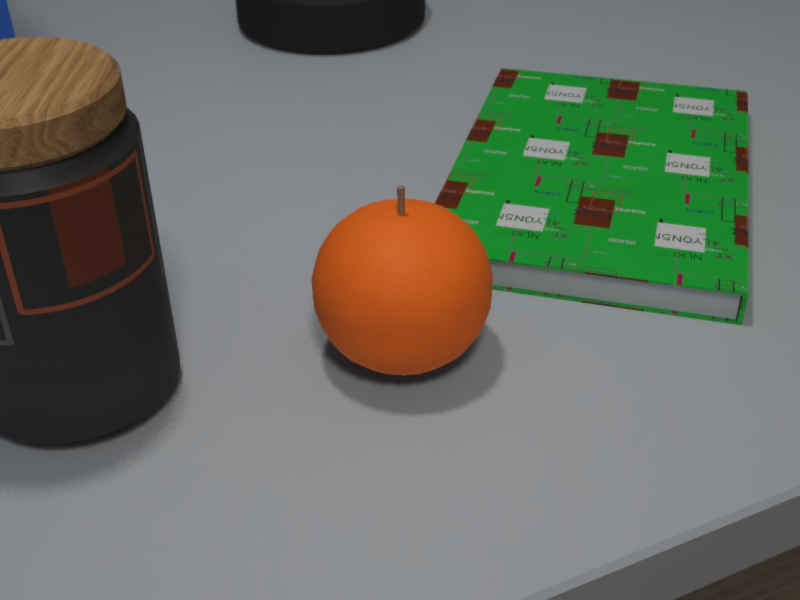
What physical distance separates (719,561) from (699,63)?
353 mm

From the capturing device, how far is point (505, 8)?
2.174ft

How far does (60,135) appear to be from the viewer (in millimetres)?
275

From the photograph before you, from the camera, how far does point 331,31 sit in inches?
23.23

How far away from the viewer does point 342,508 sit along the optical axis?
310 mm

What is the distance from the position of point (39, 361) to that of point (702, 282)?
233mm

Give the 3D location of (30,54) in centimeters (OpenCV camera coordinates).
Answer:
(-10.9, -7.2, 30.3)

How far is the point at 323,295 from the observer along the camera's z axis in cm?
33.8

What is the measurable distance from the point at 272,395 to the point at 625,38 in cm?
37.2

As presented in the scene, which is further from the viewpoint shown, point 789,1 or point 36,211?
point 789,1

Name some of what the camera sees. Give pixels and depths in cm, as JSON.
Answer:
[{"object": "book", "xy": [610, 192], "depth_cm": 43.6}]

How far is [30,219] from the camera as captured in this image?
0.919ft

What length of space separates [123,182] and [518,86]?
28.1 cm

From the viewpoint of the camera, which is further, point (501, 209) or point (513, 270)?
point (501, 209)

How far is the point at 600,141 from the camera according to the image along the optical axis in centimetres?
47.5

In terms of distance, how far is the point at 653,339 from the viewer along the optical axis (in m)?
0.376

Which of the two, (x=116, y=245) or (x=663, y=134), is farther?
(x=663, y=134)

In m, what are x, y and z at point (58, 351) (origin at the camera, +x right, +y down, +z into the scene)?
(-0.102, 0.015, 0.306)
